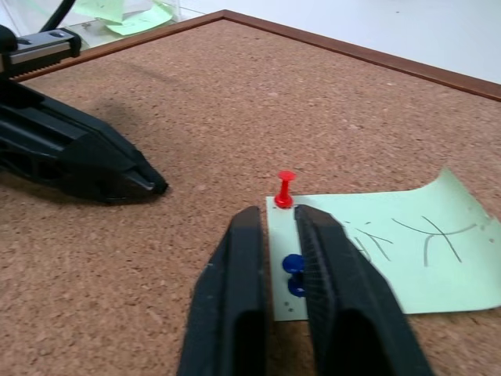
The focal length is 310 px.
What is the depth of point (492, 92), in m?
0.176
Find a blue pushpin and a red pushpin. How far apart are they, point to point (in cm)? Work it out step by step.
Blue pushpin: at (293, 265), depth ≈ 9.5 cm
Red pushpin: at (283, 188), depth ≈ 11.6 cm
Gap across the image ≈ 2.4 cm
Depth gap = 11.6 − 9.5 = 2.1 cm
Distance = √(gap across the image² + depth gap²) = √(2.4² + 2.1²) = 3.2 cm
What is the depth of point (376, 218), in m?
0.113
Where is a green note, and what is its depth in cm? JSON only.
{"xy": [399, 251], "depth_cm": 10.3}
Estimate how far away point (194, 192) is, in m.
0.127
